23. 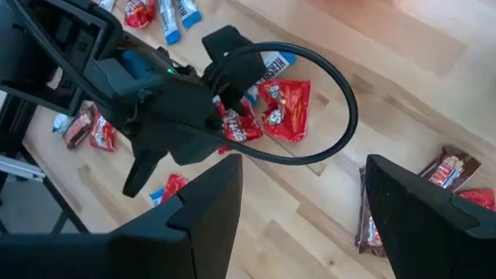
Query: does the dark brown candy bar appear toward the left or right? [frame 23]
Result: Right.
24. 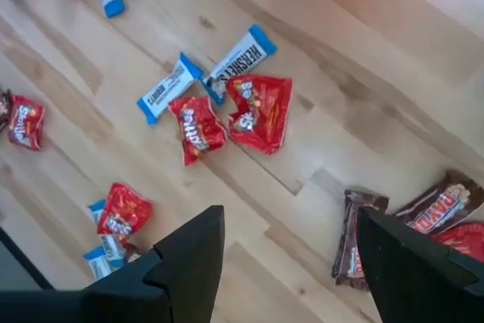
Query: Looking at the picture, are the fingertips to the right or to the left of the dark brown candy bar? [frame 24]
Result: Left.
